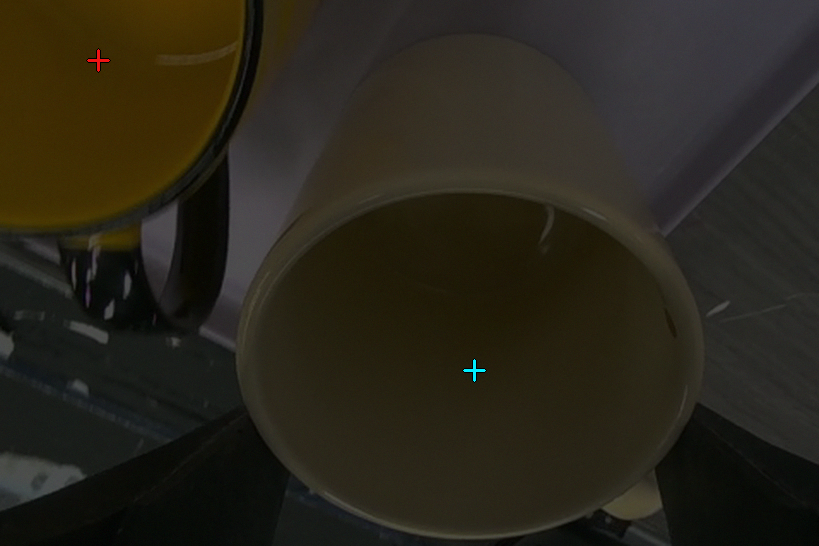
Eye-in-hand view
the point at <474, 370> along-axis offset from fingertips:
2 cm
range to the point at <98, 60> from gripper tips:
12 cm
